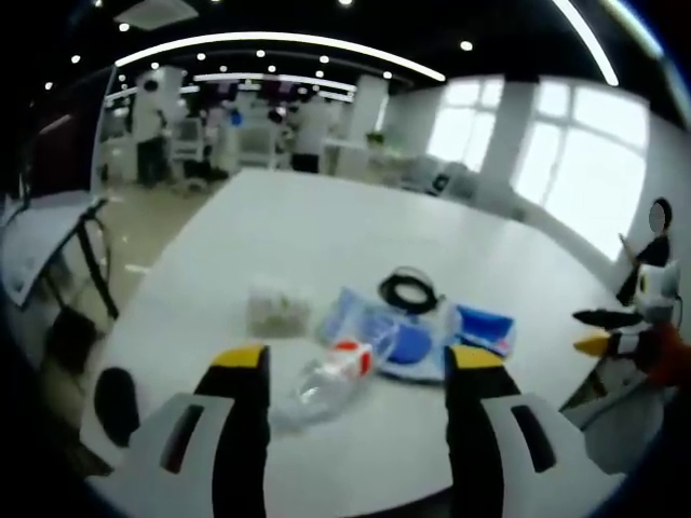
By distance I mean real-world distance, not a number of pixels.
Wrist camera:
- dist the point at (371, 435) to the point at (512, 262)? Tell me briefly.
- Straight-line distance, the point at (371, 435) to the point at (512, 262): 0.80m.
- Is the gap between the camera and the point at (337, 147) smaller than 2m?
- no
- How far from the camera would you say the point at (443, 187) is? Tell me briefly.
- Measured from the camera, the point at (443, 187) is 2.41m away.
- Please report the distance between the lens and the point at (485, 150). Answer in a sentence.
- Along the camera's viewing axis, the point at (485, 150) is 2.78m out.
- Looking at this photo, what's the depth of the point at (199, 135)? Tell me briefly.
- From the lens, the point at (199, 135) is about 1.94m away.
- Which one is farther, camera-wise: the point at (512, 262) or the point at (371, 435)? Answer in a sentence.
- Of the point at (512, 262) and the point at (371, 435), the more remote from the camera is the point at (512, 262).
